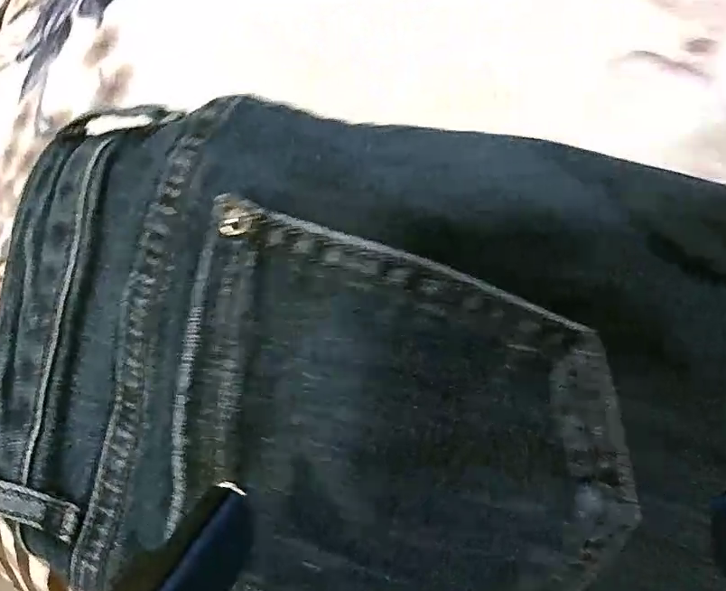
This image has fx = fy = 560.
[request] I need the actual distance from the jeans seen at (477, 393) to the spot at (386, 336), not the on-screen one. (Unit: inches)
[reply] The distance is about 1.4 in.
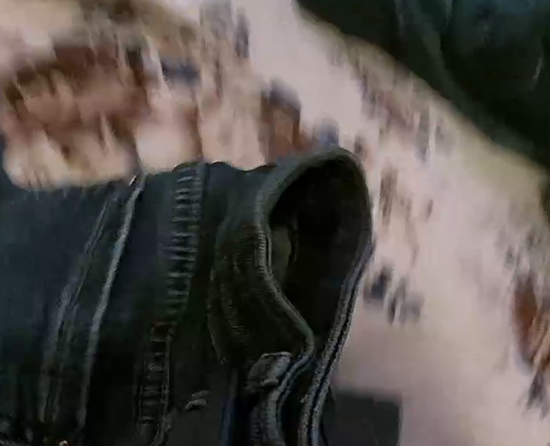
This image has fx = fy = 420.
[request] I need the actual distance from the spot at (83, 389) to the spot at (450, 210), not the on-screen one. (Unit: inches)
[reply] The distance is about 19.6 in.
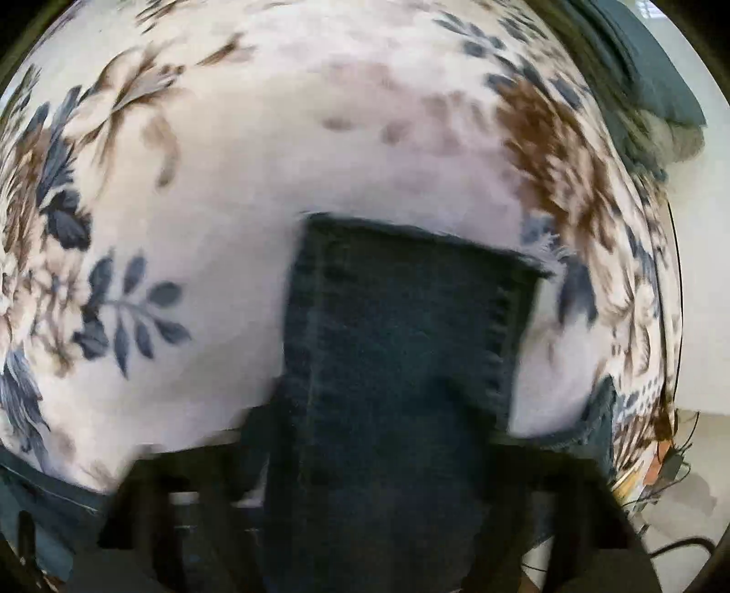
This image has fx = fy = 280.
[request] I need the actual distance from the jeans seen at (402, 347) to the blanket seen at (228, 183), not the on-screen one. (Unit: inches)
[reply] The distance is about 3.5 in.
